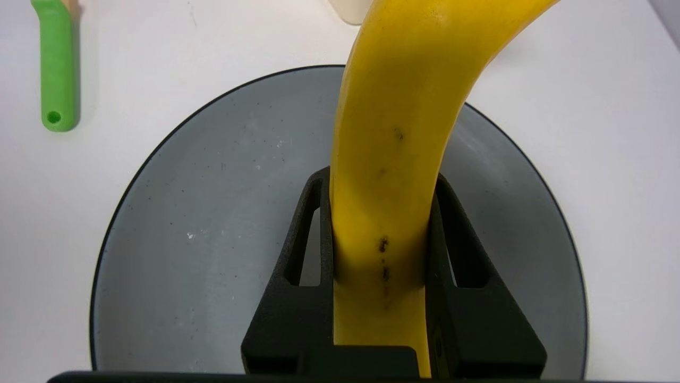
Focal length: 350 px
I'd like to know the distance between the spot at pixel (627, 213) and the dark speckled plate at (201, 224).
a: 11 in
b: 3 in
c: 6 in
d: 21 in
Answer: a
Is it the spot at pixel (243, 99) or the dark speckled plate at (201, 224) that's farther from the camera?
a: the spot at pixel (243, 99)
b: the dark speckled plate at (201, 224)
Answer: a
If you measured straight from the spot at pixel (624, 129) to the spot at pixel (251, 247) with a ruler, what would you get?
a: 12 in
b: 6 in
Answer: a
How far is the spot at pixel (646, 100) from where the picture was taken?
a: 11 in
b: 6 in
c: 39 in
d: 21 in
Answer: a
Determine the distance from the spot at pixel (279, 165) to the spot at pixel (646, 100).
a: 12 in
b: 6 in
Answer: a
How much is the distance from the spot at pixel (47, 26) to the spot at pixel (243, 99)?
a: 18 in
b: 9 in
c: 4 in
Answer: c
